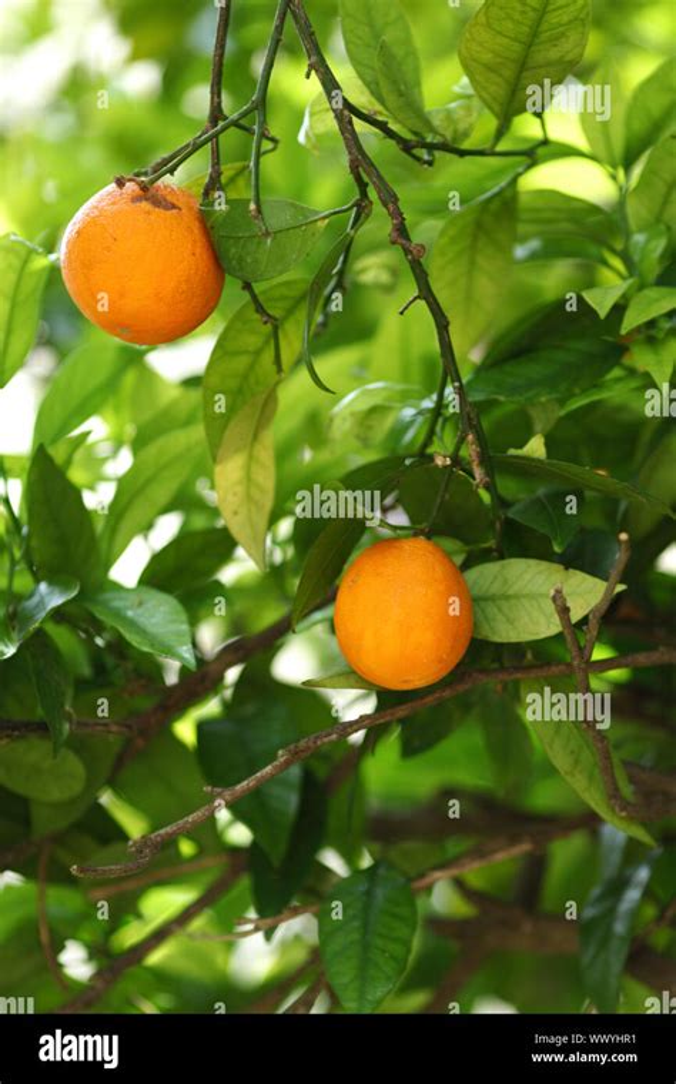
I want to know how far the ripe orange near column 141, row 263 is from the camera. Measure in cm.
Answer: Roughly 79.7 centimeters from the viewpoint.
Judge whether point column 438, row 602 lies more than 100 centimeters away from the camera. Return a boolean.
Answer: false
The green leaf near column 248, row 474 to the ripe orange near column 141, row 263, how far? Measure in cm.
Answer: It's about 15.2 centimeters.
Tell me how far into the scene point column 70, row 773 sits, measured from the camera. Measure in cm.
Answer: Approximately 92.2 centimeters.
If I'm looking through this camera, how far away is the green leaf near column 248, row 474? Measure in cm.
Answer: Maybe 91.8 centimeters.
